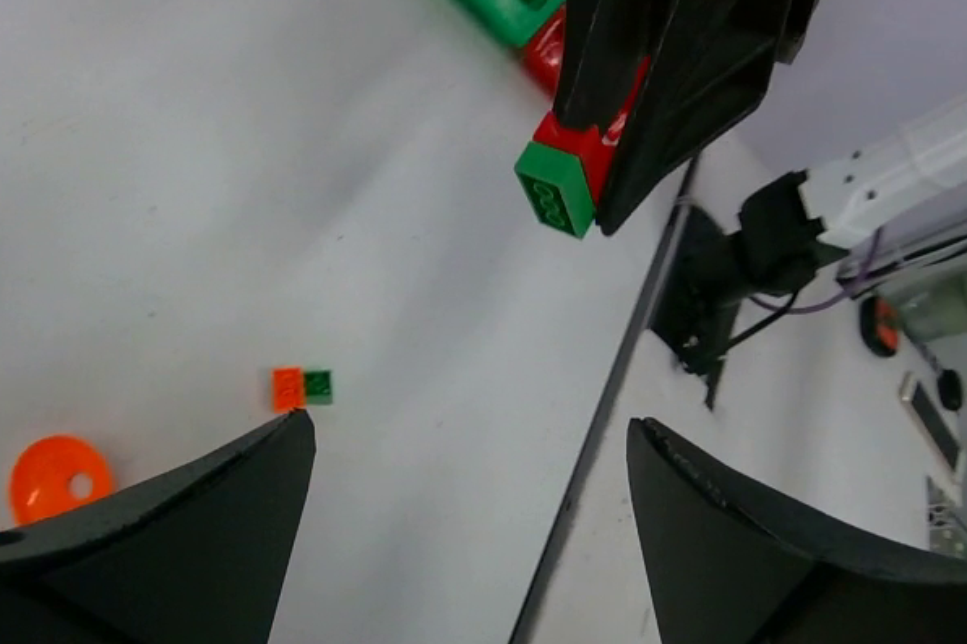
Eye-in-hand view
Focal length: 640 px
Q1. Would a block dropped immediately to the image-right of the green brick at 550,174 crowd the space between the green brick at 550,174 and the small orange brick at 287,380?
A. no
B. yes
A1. A

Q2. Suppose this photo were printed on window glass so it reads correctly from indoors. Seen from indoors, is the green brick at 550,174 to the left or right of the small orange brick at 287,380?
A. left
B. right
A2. B

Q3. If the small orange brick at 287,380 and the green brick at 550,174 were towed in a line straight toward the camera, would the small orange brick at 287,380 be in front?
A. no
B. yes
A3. A

